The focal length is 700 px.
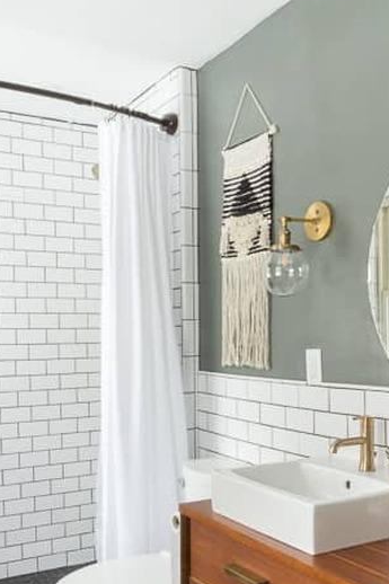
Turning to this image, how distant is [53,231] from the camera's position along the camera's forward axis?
3910mm

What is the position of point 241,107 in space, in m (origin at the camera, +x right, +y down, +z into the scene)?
(0.20, -0.73, 2.97)

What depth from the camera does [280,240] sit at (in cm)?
252

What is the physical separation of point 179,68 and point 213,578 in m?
2.27

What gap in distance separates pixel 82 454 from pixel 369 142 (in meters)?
2.43

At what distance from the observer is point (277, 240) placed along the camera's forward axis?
2.66m

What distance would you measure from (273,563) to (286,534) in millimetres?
79

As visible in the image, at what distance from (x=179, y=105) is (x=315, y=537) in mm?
2221

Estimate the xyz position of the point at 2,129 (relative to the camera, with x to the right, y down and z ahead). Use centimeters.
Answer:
(-99, -82, 382)

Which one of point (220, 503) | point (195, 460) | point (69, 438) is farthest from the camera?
point (69, 438)

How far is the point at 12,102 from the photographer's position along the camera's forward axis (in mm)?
3706

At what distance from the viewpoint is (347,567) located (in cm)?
154

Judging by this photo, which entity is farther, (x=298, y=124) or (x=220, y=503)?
(x=298, y=124)

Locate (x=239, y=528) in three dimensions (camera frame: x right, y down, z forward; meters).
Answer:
(0.12, 0.65, 1.86)

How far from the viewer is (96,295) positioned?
400 centimetres

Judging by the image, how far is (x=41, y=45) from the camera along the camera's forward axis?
10.2ft

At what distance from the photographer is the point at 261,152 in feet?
9.22

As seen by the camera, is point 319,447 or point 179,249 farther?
point 179,249

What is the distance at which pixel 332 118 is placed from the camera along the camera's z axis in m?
2.44

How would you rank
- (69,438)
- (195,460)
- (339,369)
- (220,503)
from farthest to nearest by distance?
(69,438)
(195,460)
(339,369)
(220,503)

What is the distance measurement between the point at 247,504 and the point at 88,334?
224 centimetres

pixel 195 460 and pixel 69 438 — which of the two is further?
pixel 69 438

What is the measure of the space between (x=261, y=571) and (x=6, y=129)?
284cm
